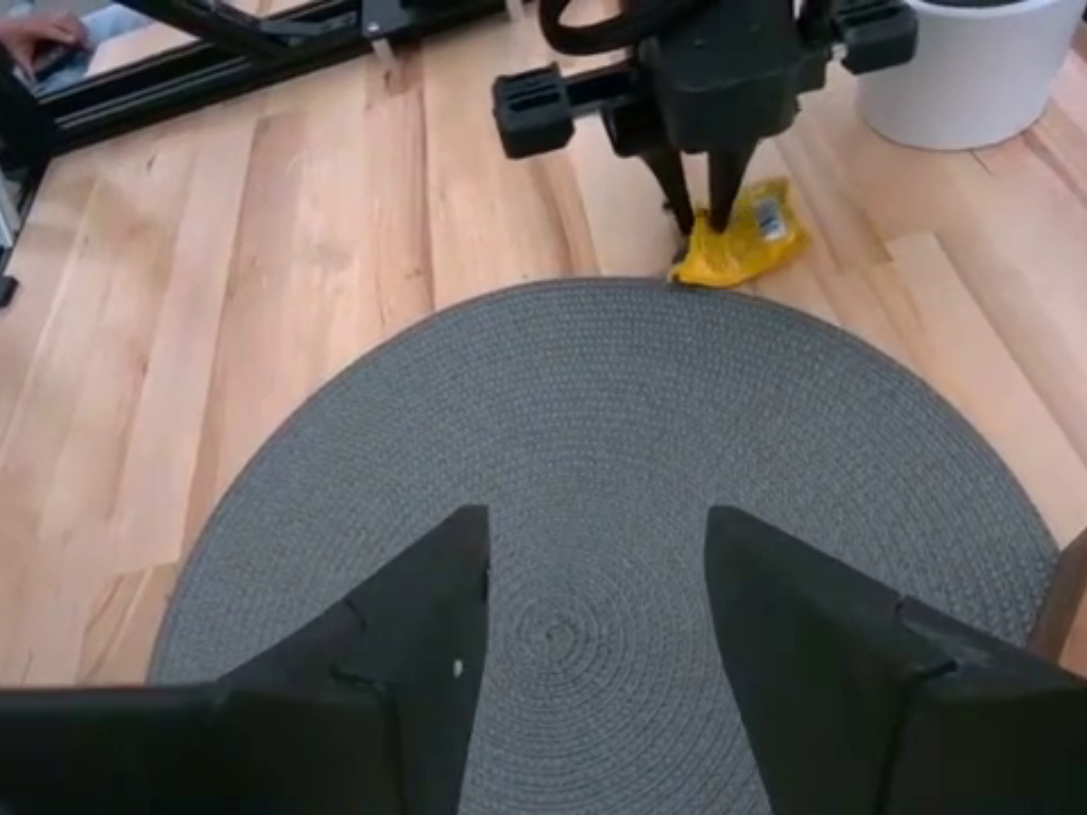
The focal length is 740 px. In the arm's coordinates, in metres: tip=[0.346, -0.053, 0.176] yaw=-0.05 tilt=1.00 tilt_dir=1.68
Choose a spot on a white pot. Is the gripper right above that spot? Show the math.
White pot: at (956, 100)
Spot straight below the gripper: (696, 764)
Gap right in the picture ≈ 0.161 m
Gap up in the picture ≈ 0.276 m
Picture right, in the arm's axes = (cos(yaw), sin(yaw)) = (cos(-0.05), sin(-0.05)) = (0.999, -0.050)
Picture up, in the arm's axes = (-sin(yaw), cos(yaw)) = (0.050, 0.999)
Move = gap right * picture right + gap up * picture up = 0.161 * (0.999, -0.050) + 0.276 * (0.050, 0.999) = (0.175, 0.268) m
Target = tip + move = (0.346, -0.053) + (0.175, 0.268) = (0.521, 0.215) m
Distance to move = sqrt(0.175^2 + 0.268^2) = 0.320 m
Lined up (within 0.02 m)? 0.320 >= 0.02, so no
